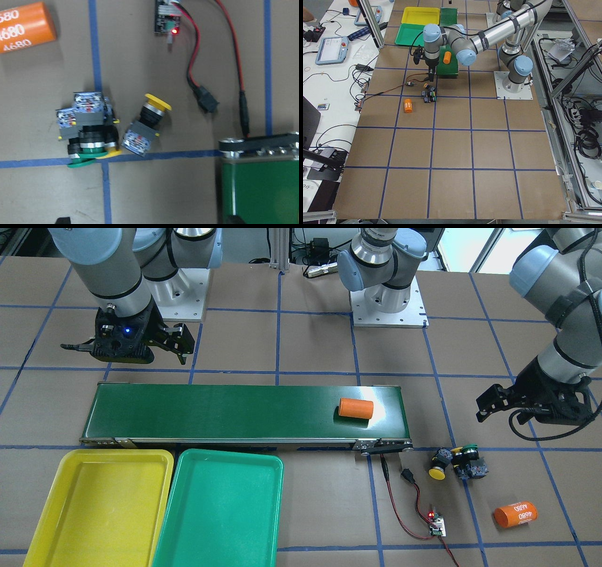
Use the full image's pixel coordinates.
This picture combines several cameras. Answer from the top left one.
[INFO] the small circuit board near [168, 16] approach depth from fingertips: 20.1 centimetres
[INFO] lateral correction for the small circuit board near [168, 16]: right
